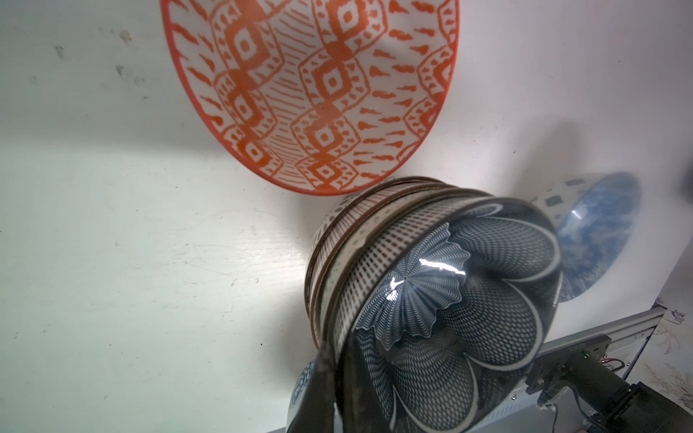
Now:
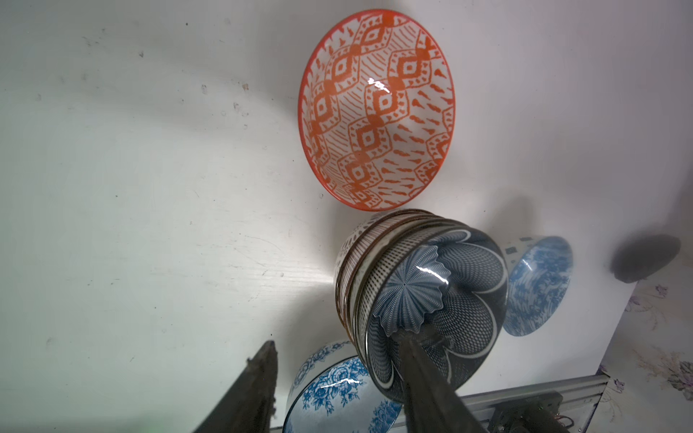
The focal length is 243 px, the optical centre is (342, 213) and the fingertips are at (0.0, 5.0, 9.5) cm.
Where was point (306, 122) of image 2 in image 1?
[206, 76]
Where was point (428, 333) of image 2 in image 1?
[444, 338]
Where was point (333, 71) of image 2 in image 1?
out of view
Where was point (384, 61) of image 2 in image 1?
out of view
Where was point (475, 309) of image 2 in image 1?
[508, 303]
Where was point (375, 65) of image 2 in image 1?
out of view
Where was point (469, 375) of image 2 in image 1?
[504, 394]
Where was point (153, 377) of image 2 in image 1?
[137, 410]
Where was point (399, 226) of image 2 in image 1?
[383, 207]
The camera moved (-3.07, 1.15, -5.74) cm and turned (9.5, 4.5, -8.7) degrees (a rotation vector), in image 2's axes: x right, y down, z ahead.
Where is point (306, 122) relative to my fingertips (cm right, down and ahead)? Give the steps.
Match in image 1: (206, 76)
Lens distortion: small
Without the rotation = (206, 76) rotated by (-9.5, -4.5, 8.7) degrees = (211, 101)
Disparity in x = 211 - 306 = -95 px
Pixels from centre = 211 - 342 = -131 px
Depth = (focal length · move right - pixels from centre · move ahead) / disparity = (243 · (-3.07) - (-131) · (-5.74)) / (-95) = (-746.01 - 751.94) / (-95) = -1497.95 / (-95) = 15.8 cm
Right of the camera ≈ -2.3 cm
Down from the camera ≈ -5.6 cm
Offset = (right, down, depth) - fingertips = (-2.3, -5.6, 15.8) - (0.0, 5.0, 9.5) = (-2.3, -10.6, 6.3) cm
Would closing now pinch that exact spot? no
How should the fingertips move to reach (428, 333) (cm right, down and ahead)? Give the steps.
Match in image 1: (444, 338)
Lens distortion: small
Without the rotation = (444, 338) rotated by (-9.5, -4.5, 8.7) degrees = (408, 404)
Disparity in y = 404 - 333 = 71 px
Pixels from centre = 404 - 213 = 191 px
Depth = (focal length · move down - pixels from centre · move ahead) / disparity = (243 · 1.15 - 191 · (-5.74)) / 71 = (279.45 - (-1096.34)) / 71 = 1375.79 / 71 = 19.4 cm
Right of the camera ≈ 6.9 cm
Down from the camera ≈ 9.0 cm
Offset = (right, down, depth) - fingertips = (6.9, 9.0, 19.4) - (0.0, 5.0, 9.5) = (6.9, 4.0, 9.9) cm
Would closing now pinch that exact spot? no
